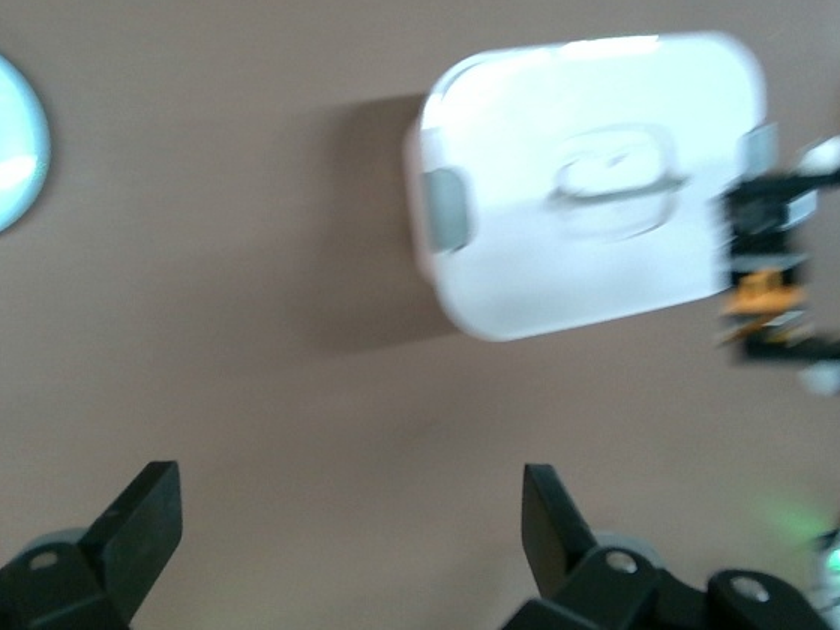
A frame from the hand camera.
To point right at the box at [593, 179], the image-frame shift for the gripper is up.
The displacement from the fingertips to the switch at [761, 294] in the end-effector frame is 147 mm to the right, 51 mm up and 52 mm forward.
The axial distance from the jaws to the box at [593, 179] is 345 mm.
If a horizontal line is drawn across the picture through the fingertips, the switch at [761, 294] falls above it.
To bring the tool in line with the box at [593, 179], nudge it right.
